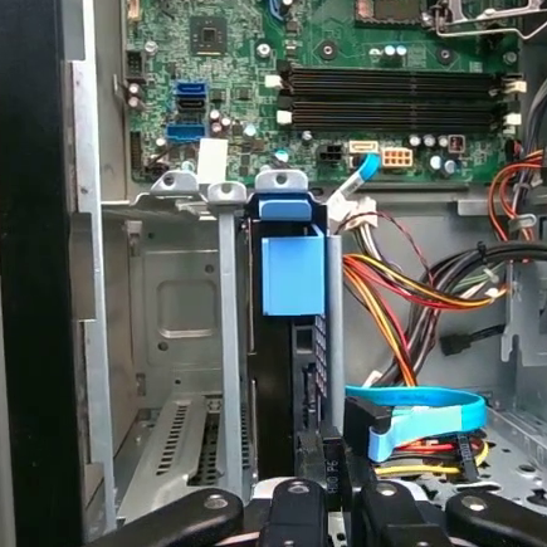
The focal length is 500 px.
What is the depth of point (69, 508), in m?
0.145
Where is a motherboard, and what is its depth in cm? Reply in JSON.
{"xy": [273, 60], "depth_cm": 29.9}
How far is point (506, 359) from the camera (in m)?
0.284
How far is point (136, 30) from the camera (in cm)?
28.8
